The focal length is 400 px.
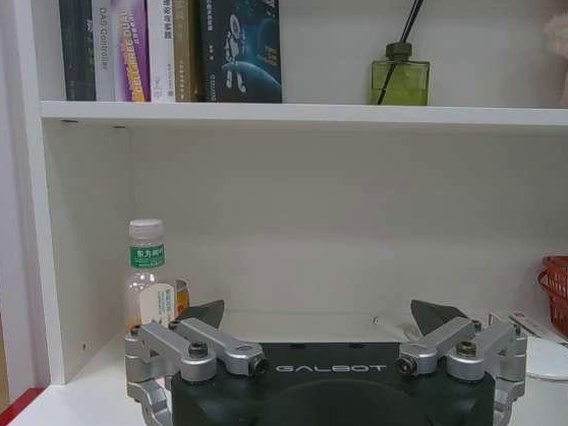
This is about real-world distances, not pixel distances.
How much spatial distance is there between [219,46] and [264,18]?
0.148 m

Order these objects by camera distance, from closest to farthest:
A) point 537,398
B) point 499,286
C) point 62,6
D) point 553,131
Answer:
point 537,398 → point 62,6 → point 553,131 → point 499,286

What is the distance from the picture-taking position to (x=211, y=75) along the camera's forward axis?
0.470m

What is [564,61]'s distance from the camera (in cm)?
61.8

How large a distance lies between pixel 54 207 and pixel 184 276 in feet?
0.922

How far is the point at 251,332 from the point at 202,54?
0.412 metres

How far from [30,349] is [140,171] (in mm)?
396

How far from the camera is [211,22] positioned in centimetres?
46.2

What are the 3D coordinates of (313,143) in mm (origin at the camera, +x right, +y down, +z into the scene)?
(48, -113, 656)

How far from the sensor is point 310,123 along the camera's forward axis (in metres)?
0.476

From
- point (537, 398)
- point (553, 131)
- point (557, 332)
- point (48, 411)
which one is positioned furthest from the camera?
point (557, 332)

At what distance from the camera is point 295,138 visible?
656 millimetres

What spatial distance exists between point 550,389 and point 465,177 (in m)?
0.388

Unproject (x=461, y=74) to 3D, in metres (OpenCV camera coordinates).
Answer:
(0.288, -0.224, 0.634)

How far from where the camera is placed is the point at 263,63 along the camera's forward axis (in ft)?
1.889

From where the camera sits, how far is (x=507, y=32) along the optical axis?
62.1 cm

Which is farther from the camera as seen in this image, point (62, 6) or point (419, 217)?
point (419, 217)

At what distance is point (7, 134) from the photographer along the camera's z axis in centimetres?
67.8

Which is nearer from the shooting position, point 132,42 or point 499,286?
point 132,42

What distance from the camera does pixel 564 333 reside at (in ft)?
2.015

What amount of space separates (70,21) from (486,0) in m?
0.595

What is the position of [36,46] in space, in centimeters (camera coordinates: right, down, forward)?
(-26.3, -17.7, 43.0)

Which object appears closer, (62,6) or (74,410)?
(74,410)
